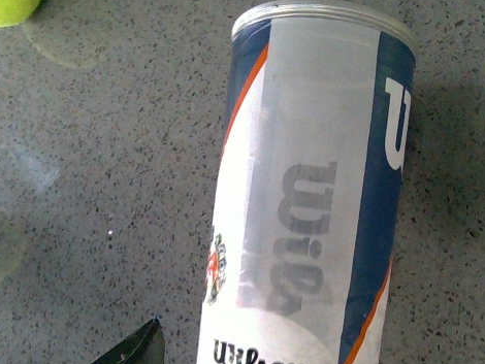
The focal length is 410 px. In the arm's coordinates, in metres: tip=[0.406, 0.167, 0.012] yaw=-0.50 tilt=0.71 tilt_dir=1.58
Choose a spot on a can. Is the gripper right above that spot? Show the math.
Can: at (310, 174)
Going straight down, the gripper lands at: (352, 322)
Offset right in the image ≈ -0.010 m
Offset up in the image ≈ 0.043 m
Image right, in the arm's axes = (cos(yaw), sin(yaw)) = (cos(-0.50), sin(-0.50)) = (0.878, -0.479)
Image up, in the arm's axes = (-sin(yaw), cos(yaw)) = (0.479, 0.878)
Move = offset right * image right + offset up * image up = -0.010 * (0.878, -0.479) + 0.043 * (0.479, 0.878) = (0.012, 0.043) m
Target = tip + move = (0.406, 0.167) + (0.012, 0.043) = (0.418, 0.210) m
Length of the move = sqrt(0.012^2 + 0.043^2) = 0.045 m
Lined up (within 0.02 m)? 0.045 >= 0.02, so no
